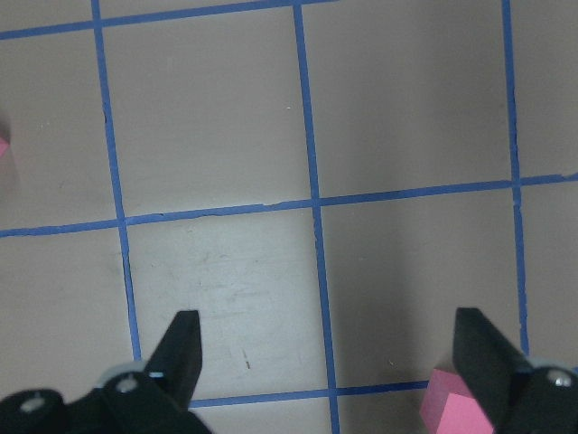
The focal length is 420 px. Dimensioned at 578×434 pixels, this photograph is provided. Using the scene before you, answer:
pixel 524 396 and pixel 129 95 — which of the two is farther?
pixel 129 95

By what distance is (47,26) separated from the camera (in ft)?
1.653

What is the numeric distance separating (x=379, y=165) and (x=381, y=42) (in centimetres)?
14.6

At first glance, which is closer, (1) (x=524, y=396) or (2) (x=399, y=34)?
(1) (x=524, y=396)

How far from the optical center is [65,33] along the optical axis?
0.504 m

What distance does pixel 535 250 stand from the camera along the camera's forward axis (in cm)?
50.1

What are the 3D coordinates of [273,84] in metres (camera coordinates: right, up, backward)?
(-0.022, 0.160, -0.501)

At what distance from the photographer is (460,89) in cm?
49.7

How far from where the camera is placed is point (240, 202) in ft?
1.662

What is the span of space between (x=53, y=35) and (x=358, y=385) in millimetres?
562

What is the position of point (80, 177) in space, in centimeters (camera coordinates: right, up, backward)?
(-25.6, 5.0, -50.9)

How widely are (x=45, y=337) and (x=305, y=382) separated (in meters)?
0.326

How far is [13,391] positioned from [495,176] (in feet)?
2.123

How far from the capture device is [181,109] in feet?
1.654

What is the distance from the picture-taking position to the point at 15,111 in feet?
1.664

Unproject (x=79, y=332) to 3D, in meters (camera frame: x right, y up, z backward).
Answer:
(-0.262, -0.140, -0.516)

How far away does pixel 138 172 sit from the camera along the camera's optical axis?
1.666 ft

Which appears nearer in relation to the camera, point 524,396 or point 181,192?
point 524,396

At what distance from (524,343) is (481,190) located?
19.1cm

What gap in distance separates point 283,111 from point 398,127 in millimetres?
139

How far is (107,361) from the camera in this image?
0.517 m
